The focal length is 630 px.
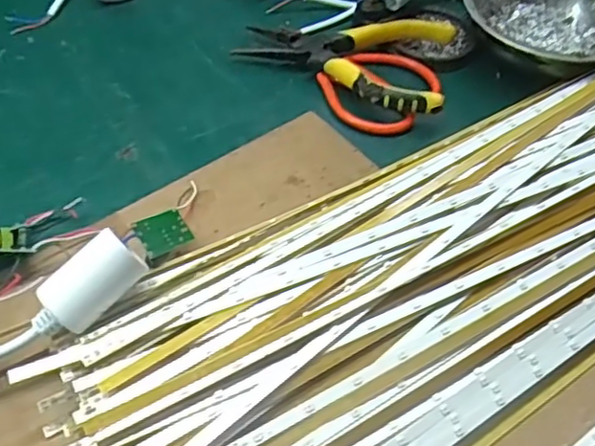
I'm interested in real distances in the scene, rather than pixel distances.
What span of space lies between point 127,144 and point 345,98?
0.148 metres

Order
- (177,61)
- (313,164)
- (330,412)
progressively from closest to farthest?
(330,412) < (313,164) < (177,61)

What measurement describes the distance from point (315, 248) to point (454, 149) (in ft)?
0.369

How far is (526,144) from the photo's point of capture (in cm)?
36.3

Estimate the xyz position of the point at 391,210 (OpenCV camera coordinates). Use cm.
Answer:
(5.0, -0.7, 33.5)

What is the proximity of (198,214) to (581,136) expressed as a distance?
0.224m

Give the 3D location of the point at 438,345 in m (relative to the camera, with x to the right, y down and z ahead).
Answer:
(0.066, 0.057, 0.296)

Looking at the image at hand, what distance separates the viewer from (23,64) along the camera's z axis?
1.447ft

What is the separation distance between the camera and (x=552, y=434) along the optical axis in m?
0.293

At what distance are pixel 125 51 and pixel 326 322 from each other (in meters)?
0.271

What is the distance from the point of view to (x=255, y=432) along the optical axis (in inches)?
10.38

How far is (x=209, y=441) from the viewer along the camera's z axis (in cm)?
25.9

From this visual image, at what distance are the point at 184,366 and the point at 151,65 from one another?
0.820ft

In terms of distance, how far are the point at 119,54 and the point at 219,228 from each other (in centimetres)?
17.3

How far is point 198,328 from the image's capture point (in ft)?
0.930

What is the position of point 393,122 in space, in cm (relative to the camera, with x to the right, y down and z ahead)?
(6.5, -6.8, 42.3)

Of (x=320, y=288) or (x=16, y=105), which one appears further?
(x=16, y=105)

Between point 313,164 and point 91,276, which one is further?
point 313,164

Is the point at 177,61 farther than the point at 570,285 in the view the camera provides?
Yes

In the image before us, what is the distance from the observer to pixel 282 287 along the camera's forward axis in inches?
11.76

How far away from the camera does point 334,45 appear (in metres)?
0.442

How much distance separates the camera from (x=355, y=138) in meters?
0.419

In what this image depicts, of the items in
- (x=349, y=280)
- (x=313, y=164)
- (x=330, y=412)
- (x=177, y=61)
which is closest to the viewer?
(x=330, y=412)
